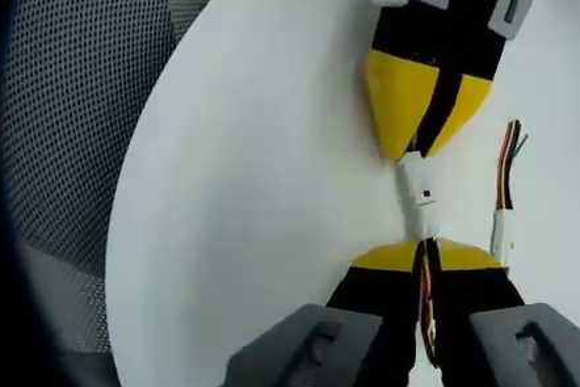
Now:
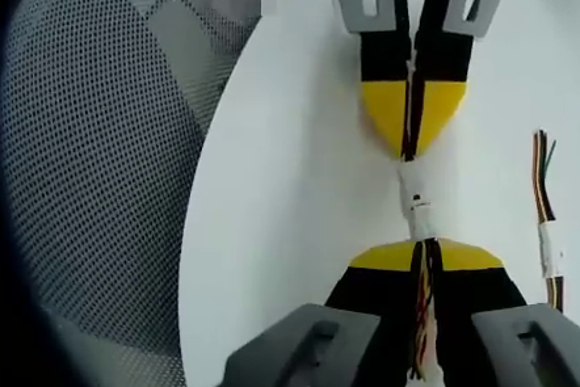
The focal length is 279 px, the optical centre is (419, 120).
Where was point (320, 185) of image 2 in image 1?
[289, 118]
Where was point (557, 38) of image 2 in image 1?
[551, 43]
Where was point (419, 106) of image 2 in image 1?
moved
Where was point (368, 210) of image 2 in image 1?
[332, 155]
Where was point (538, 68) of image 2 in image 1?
[527, 65]
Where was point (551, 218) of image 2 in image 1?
[509, 207]
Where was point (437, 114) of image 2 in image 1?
moved
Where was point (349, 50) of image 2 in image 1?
out of view
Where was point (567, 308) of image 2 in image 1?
hidden
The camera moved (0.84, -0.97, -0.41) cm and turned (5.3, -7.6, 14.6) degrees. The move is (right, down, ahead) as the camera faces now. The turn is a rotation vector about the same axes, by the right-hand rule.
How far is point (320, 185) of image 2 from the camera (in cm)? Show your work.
In image 1: (289, 118)
Lens distortion: too large to triangulate
Estimated depth: about 14.5 cm
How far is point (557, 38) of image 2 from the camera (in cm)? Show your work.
In image 1: (551, 43)
Lens distortion: too large to triangulate
Estimated depth: about 26.3 cm
